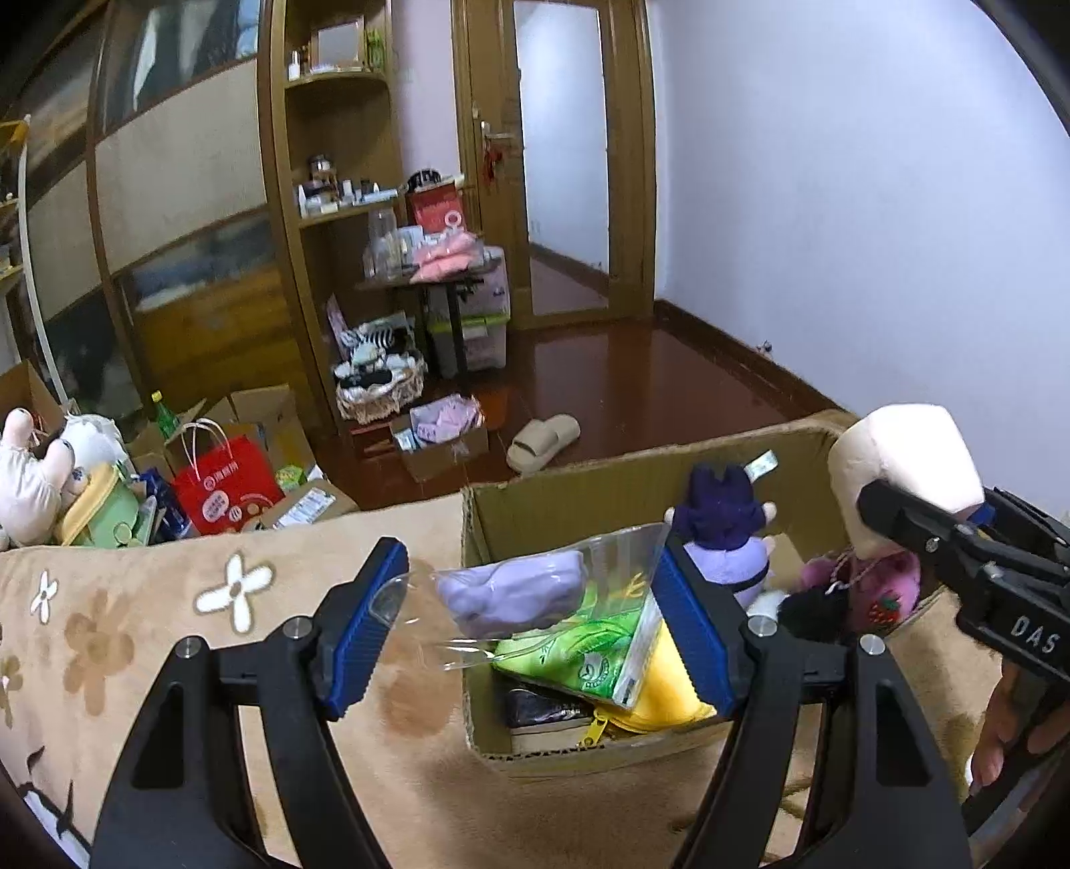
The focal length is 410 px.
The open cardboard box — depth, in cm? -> ~22.9 centimeters
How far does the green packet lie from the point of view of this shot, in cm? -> ~16.3 centimeters
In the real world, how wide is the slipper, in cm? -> ~11.3 centimeters
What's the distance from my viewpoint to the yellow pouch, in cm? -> ~16.7 centimeters
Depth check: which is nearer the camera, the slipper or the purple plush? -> the purple plush
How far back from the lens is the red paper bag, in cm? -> ~70.6 centimeters
